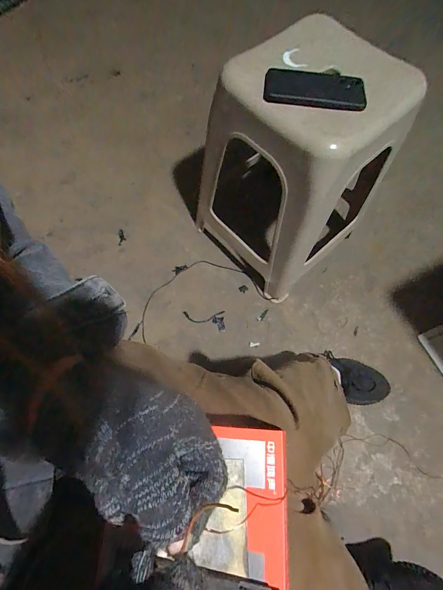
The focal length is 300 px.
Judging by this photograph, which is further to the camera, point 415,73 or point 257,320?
point 257,320

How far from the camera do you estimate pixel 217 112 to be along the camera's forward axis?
551 mm

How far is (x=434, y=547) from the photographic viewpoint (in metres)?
0.64

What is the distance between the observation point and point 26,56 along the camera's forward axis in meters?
1.03

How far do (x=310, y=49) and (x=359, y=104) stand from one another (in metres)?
0.20

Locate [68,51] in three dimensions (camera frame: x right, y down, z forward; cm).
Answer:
(-53.4, -85.1, 103.3)

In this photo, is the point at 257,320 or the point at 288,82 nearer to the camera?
the point at 288,82

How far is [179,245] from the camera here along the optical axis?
89.4cm

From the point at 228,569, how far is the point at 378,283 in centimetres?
83.1

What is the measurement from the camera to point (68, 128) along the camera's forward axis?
1.10 metres

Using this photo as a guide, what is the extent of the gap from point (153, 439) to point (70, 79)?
4.246 feet

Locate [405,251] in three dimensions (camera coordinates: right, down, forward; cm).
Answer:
(57.9, -13.7, 93.0)

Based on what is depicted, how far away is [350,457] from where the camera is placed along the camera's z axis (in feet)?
2.31

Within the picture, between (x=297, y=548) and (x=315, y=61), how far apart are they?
78.7 centimetres

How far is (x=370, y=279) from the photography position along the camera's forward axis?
2.878ft

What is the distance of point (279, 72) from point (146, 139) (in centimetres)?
70.5

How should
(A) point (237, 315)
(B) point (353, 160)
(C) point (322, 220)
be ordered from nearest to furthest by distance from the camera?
(B) point (353, 160) → (C) point (322, 220) → (A) point (237, 315)

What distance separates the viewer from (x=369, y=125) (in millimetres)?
484

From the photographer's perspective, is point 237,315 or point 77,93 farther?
point 77,93

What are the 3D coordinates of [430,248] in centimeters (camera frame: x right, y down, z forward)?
(65.7, -14.6, 92.9)

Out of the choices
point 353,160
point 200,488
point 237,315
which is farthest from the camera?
point 237,315

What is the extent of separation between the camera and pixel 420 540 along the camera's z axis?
0.64 meters

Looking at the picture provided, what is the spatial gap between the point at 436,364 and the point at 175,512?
888mm
